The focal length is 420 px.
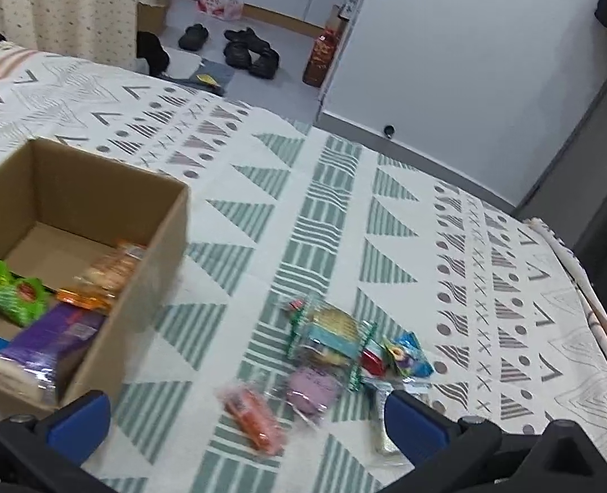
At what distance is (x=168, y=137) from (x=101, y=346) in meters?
0.390

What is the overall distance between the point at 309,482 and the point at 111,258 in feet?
0.743

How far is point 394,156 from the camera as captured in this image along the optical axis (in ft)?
5.283

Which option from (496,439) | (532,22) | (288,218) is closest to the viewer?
(496,439)

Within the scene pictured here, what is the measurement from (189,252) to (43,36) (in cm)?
70.8

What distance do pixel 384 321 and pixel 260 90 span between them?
4.905ft

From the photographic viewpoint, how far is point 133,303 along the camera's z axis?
23.7cm

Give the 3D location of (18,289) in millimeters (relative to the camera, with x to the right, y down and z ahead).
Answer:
(-216, 28, 265)

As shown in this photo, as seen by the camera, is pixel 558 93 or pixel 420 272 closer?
pixel 420 272

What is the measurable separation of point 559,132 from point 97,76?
1.564 metres

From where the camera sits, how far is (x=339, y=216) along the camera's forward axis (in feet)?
1.652

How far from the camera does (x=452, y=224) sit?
569 millimetres

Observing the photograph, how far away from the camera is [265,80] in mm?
1764

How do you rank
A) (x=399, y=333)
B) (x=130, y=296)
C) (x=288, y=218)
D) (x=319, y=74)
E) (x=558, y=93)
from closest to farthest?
(x=130, y=296) → (x=399, y=333) → (x=288, y=218) → (x=558, y=93) → (x=319, y=74)

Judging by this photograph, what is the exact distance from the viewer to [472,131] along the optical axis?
150.5 centimetres

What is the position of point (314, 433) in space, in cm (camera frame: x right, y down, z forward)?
(1.1, 14.2, 29.9)

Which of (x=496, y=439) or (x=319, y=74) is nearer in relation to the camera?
(x=496, y=439)

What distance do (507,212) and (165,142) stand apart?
5.113 ft

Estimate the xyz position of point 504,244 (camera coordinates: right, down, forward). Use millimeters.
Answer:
(303, -10, 581)

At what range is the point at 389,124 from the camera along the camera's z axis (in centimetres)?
159.0

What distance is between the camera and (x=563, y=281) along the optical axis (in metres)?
0.553

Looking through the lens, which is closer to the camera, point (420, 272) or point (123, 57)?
point (420, 272)

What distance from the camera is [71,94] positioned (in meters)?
0.530
